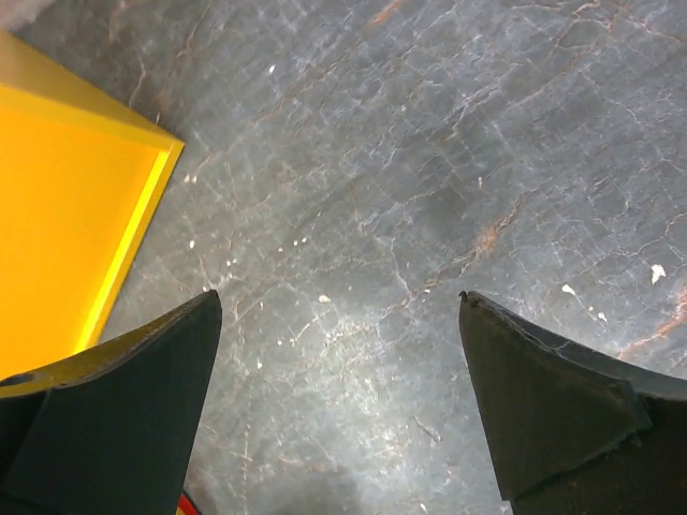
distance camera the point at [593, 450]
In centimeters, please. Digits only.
7.1
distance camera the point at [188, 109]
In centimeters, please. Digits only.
34.1
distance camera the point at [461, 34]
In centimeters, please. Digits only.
27.1
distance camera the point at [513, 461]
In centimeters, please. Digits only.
10.4
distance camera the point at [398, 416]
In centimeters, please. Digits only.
29.5
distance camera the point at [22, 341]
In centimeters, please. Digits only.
32.0
